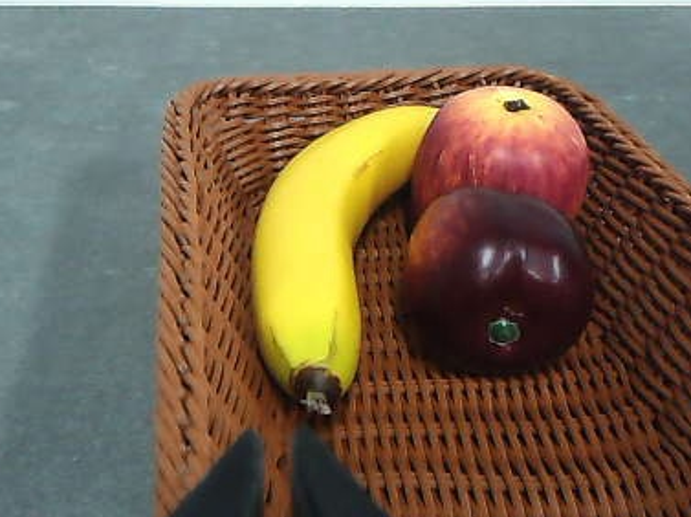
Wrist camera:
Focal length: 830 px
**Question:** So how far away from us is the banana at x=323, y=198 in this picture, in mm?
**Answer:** 322 millimeters

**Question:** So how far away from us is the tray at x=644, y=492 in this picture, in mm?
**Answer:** 259 millimeters

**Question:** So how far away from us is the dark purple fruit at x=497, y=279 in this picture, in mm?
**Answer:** 274 millimeters

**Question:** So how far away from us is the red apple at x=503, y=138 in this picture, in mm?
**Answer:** 321 millimeters

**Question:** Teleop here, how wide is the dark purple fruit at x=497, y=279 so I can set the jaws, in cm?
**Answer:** 6.2 centimeters

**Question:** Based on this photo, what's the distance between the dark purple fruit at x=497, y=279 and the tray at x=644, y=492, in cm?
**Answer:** 7.9 centimeters

